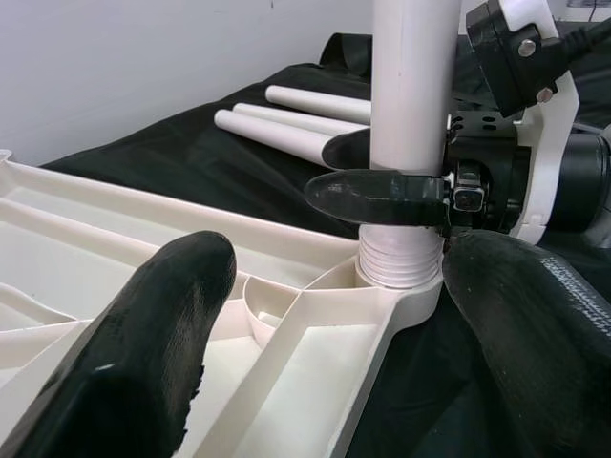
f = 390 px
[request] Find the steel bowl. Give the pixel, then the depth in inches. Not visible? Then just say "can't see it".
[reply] can't see it
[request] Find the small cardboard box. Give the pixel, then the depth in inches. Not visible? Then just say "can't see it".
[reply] can't see it
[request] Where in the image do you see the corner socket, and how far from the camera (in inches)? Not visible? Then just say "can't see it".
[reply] (411, 307), 9.2 inches
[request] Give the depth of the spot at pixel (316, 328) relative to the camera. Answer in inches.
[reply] about 9.5 inches
